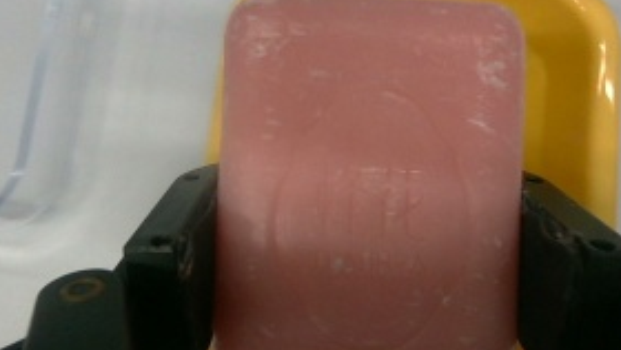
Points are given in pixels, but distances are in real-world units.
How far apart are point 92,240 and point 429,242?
0.117 m

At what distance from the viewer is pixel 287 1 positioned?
0.278 ft

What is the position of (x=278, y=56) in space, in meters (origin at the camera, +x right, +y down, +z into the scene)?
(-0.006, -0.020, 0.083)

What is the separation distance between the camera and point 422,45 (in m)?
0.082

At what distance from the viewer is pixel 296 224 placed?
3.19 inches

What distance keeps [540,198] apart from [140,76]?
0.128 m

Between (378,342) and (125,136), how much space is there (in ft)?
0.372

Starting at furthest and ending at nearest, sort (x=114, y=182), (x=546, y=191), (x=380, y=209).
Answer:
(x=114, y=182) > (x=546, y=191) > (x=380, y=209)

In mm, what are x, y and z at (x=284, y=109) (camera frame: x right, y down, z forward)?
(-4, -11, 82)

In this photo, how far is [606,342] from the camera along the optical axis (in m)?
0.073

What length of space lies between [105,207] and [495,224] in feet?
0.401

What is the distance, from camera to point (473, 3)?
0.277ft

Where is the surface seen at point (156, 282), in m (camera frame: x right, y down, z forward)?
(-0.023, 0.016, 0.070)

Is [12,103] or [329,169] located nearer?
[329,169]

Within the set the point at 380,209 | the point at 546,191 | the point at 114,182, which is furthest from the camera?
the point at 114,182

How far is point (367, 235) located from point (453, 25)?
1.53 inches

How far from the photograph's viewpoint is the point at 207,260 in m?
0.082

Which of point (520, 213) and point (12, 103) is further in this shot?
point (12, 103)

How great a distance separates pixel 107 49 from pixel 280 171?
0.111m

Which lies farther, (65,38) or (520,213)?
(65,38)

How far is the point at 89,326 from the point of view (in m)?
0.060

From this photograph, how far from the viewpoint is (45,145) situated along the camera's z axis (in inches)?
6.31

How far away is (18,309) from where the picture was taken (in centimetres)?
15.3
